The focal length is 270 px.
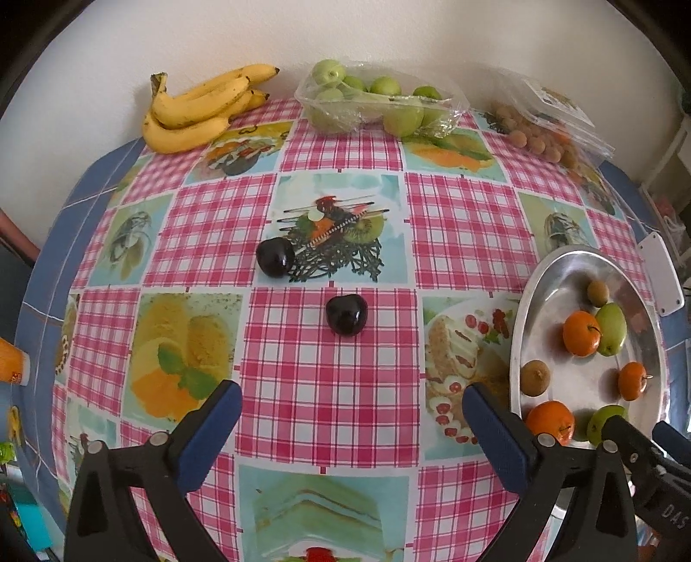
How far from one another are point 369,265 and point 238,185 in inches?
6.38

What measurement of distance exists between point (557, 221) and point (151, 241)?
0.438 metres

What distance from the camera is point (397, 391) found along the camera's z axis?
0.544 ft

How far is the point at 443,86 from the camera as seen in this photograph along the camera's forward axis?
242 mm

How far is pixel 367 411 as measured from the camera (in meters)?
0.161

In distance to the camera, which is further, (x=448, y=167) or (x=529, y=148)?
(x=529, y=148)

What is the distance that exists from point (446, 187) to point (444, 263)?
0.088 meters

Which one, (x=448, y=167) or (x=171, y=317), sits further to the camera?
(x=448, y=167)

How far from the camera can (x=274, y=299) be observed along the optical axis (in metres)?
0.191

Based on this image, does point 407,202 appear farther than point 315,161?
No

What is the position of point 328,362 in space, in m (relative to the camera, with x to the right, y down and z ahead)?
(-0.014, 0.039, 0.173)

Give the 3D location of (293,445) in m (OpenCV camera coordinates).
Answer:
(-0.037, 0.092, 0.153)

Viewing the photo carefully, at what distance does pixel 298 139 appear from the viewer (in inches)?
10.34

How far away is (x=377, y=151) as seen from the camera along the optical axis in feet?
0.805

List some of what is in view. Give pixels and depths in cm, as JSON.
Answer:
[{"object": "worktop", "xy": [328, 398], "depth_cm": 16.5}]

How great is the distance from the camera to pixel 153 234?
0.726 feet

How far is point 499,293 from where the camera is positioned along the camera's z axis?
0.188 m

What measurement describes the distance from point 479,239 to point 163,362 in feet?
0.935
